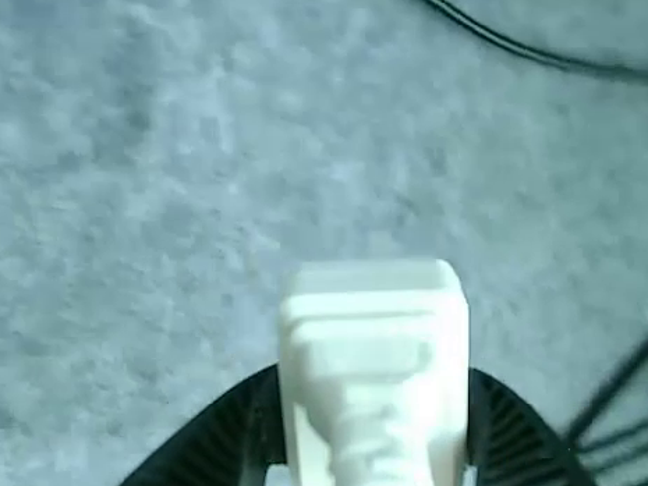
From the viewpoint of this photo, the white moulded plug located at (375, 340) is ten centimetres away.
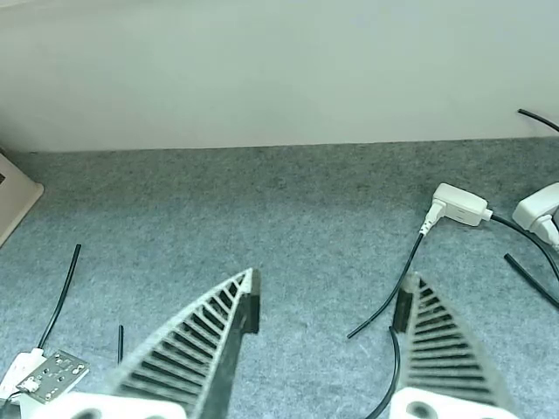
From the viewpoint of this photo, the pale wall located at (262, 71) is forty-four centimetres away.
